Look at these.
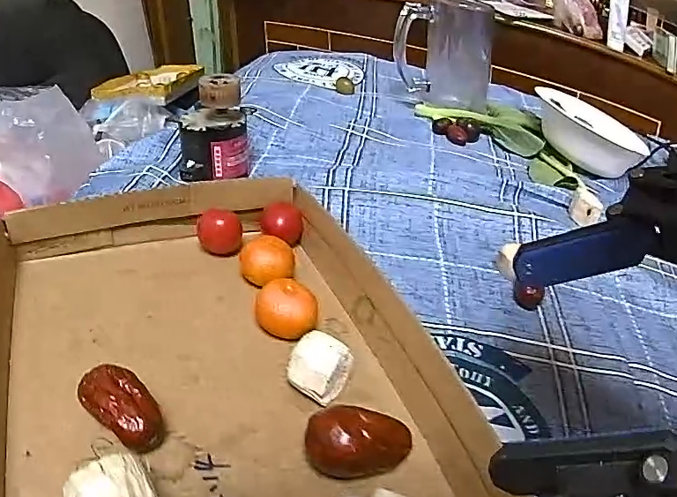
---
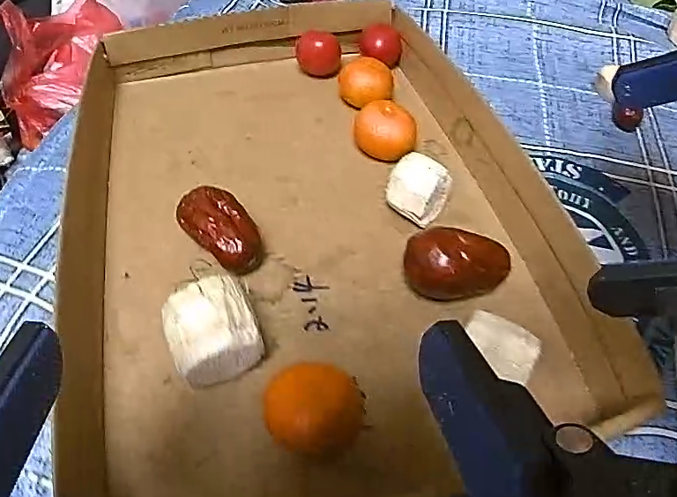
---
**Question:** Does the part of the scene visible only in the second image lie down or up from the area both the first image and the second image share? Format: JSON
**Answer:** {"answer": "down"}

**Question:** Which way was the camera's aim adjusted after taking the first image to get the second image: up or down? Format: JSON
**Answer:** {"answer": "down"}

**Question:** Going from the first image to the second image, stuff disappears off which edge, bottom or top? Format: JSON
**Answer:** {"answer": "top"}

